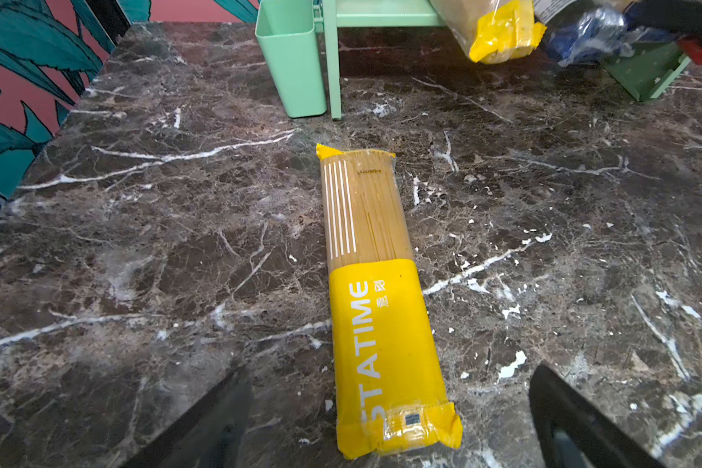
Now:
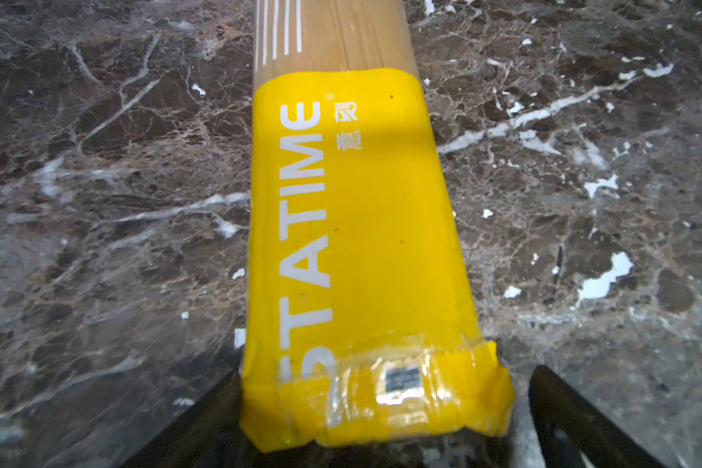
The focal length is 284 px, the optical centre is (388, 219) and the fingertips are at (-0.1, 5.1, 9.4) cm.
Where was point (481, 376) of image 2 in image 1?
[446, 418]
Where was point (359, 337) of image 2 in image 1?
[393, 400]
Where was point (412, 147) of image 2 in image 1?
[412, 304]
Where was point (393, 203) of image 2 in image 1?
[404, 335]
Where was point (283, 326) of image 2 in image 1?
[361, 397]
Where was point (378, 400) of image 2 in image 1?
[403, 429]
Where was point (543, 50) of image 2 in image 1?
[480, 226]
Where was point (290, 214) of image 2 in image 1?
[359, 342]
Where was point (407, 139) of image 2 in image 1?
[409, 299]
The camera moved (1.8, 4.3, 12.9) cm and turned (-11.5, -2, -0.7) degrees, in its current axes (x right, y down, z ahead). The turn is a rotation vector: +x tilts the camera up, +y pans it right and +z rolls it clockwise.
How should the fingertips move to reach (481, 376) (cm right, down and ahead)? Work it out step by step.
Match in image 1: (446, 418)
Lens distortion: small
With the camera's turn undone = (446, 418) rotated by (11.5, 2, 0.7) degrees = (448, 344)
Shift in x = 448 − 481 = -33 px
Pixels from centre = 448 − 388 = 60 px
Depth = (focal length × move right − pixels from centre × move ahead) / shift = (284 × 1.8 − 60 × 12.9) / (-33) = (511.2 − 774) / (-33) = -262.8 / (-33) = 8.0 cm
Right of the camera ≈ 2.6 cm
Down from the camera ≈ 4.1 cm
From the fingertips = (right, down, depth) − fingertips = (2.6, 4.1, 8.0) − (-0.1, 5.1, 9.4) = (2.7, -1.0, -1.4) cm
Between the fingers? maybe
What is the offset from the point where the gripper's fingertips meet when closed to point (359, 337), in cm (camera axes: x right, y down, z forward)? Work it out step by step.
Match in image 1: (393, 400)
Lens distortion: small, but non-square pixels can throw off triangulation
Depth by eye ≈ 7.9 cm
Right of the camera ≈ -0.8 cm
Down from the camera ≈ 3.1 cm
From the fingertips = (right, down, depth) − fingertips = (-0.8, 3.1, 7.9) − (-0.1, 5.1, 9.4) = (-0.7, -2.0, -1.5) cm
Between the fingers? no
